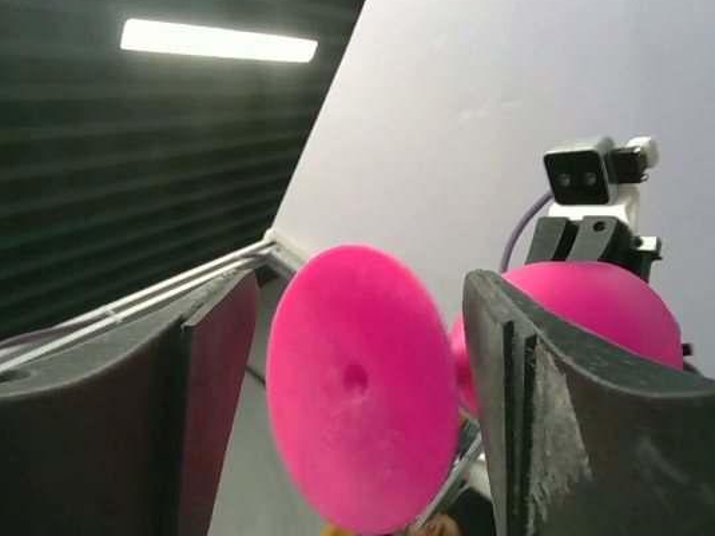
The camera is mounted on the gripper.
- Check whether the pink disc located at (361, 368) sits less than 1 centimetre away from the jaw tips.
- No.
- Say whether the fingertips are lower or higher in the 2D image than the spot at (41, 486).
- Higher.
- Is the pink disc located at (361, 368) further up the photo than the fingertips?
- No.
